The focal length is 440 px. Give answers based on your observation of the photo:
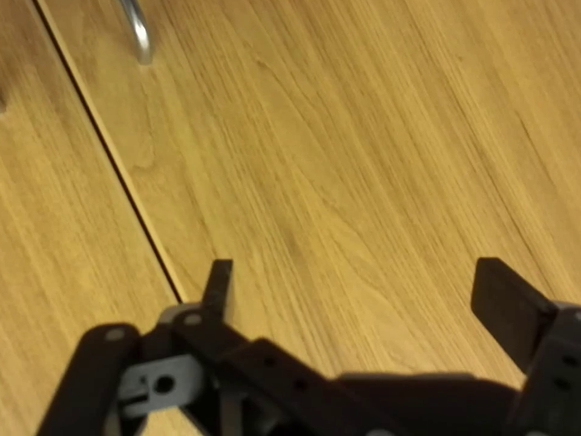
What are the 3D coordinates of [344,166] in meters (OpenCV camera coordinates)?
(0.031, -0.030, 0.260)

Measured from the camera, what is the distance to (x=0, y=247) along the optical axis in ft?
0.667

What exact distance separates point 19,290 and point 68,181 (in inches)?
2.24

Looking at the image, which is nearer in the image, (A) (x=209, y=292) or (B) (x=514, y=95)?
(A) (x=209, y=292)

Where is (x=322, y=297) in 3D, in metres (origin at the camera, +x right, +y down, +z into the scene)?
(0.017, 0.043, 0.244)

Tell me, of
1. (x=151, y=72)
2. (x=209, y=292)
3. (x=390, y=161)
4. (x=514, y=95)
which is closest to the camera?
(x=209, y=292)

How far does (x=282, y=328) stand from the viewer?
0.235 m

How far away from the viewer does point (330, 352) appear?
0.240 metres

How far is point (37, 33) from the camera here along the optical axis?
0.221 meters

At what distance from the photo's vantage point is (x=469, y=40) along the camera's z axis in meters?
0.300

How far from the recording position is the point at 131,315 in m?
0.214

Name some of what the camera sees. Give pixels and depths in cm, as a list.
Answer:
- door (360, 152): 26.4 cm

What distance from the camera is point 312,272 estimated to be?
244 mm

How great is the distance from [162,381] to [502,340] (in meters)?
0.104

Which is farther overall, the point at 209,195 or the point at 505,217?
the point at 505,217

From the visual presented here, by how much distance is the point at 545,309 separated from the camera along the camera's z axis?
12.8 centimetres

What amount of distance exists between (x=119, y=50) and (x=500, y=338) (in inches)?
8.66

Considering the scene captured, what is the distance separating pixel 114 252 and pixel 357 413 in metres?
0.173
